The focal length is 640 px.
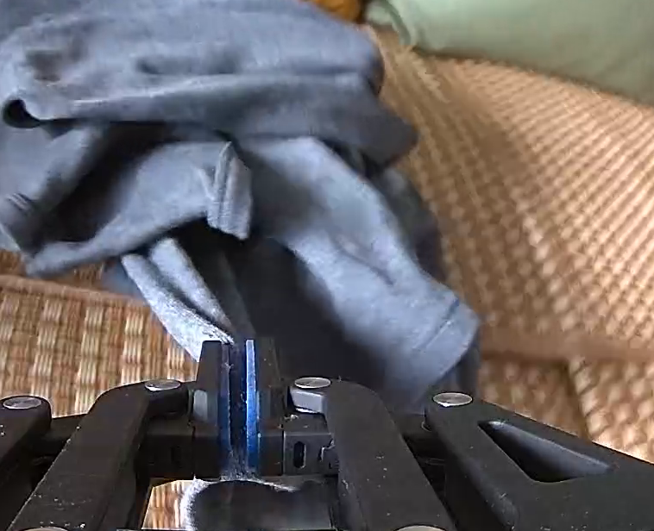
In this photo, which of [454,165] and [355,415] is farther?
[454,165]

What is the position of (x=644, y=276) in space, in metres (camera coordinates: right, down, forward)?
(0.234, 0.013, 0.439)

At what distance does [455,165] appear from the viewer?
45.0 centimetres

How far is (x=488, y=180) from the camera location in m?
0.45

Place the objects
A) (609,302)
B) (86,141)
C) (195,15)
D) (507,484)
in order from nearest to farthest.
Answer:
(507,484)
(86,141)
(195,15)
(609,302)

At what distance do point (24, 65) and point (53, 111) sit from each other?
3.7 cm

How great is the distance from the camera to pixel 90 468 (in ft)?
0.24

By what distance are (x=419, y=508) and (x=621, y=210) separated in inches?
18.59

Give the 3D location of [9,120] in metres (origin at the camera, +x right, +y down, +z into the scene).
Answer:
(-0.129, -0.059, 0.242)

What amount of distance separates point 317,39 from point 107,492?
27.6 centimetres

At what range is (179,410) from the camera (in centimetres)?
10.6

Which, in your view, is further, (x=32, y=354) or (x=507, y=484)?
(x=32, y=354)

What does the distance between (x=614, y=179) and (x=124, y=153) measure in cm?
41.5

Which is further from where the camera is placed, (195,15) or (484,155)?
(484,155)

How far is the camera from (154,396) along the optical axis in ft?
0.33

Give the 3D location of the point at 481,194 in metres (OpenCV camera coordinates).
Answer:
(0.106, -0.046, 0.436)

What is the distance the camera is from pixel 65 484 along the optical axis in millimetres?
70

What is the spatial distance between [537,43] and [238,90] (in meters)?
0.45

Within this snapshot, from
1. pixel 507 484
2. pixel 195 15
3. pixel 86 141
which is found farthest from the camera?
pixel 195 15

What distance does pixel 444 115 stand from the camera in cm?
49.5

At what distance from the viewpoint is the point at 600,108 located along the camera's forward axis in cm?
61.6

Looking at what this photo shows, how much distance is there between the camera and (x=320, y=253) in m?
0.24

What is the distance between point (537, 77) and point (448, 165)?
0.24 meters
